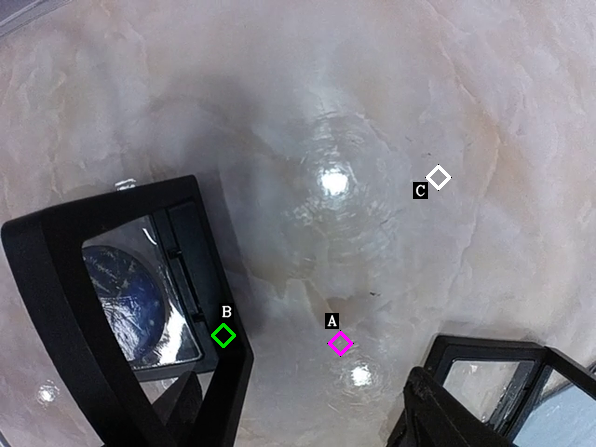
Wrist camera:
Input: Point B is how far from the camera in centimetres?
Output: 10.4 centimetres
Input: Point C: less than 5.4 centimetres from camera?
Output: no
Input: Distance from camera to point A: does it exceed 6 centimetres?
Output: yes
